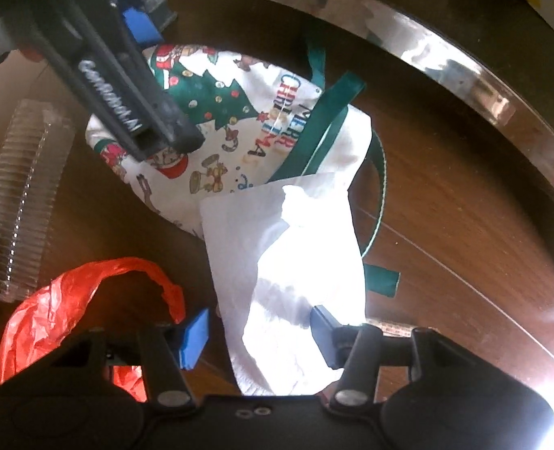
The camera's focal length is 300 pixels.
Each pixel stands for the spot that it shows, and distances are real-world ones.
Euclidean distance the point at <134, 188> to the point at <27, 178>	4.1 inches.
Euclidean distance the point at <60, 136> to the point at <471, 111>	14.6 inches.
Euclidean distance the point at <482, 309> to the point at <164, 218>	10.2 inches.
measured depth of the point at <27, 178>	7.0 inches.
